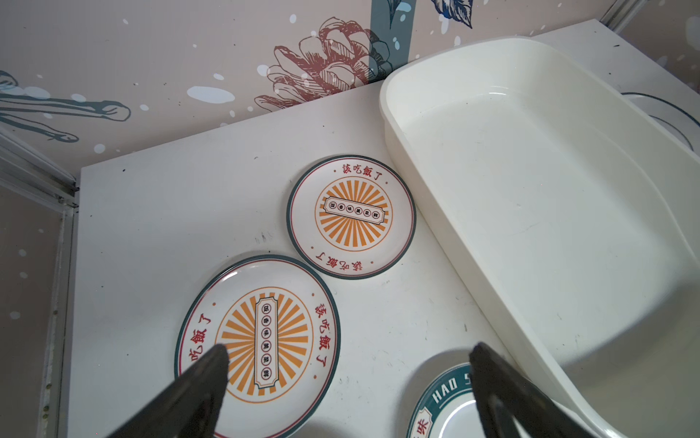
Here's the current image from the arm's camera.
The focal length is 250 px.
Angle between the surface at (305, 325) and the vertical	87 deg
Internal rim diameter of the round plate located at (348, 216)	16.6cm
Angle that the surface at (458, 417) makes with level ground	12 deg
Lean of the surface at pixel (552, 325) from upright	89 deg
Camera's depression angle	65 deg
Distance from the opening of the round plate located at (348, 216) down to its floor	1.2cm
